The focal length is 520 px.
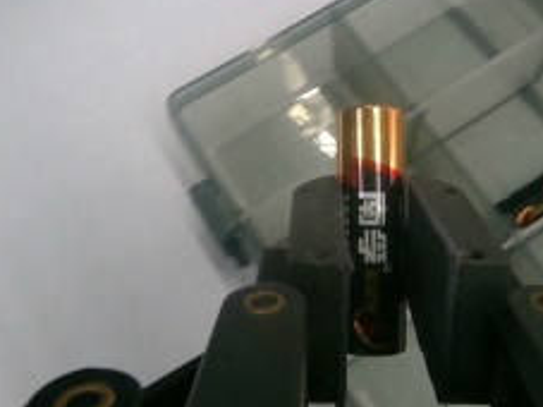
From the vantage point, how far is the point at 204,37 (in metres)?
0.228

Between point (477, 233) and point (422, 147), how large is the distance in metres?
0.097

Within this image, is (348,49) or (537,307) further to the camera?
(348,49)

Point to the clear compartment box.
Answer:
(273, 104)

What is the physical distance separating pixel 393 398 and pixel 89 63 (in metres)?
0.184

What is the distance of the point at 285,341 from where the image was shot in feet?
0.206

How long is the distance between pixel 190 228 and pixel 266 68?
2.62 inches

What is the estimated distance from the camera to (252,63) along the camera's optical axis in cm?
17.6

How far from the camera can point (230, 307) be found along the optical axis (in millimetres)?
70

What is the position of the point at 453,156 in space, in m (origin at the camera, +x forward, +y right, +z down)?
(0.190, 0.069, -0.018)

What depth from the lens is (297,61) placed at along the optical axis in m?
0.188

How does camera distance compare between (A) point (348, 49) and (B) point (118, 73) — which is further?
(B) point (118, 73)

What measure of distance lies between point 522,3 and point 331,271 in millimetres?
194

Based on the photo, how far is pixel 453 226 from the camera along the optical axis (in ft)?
0.255

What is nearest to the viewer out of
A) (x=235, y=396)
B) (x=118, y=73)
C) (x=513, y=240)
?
(x=235, y=396)

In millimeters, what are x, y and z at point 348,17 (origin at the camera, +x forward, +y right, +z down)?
(178, 27, -64)

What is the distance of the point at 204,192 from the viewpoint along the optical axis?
0.169m

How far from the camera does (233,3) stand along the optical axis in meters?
0.231
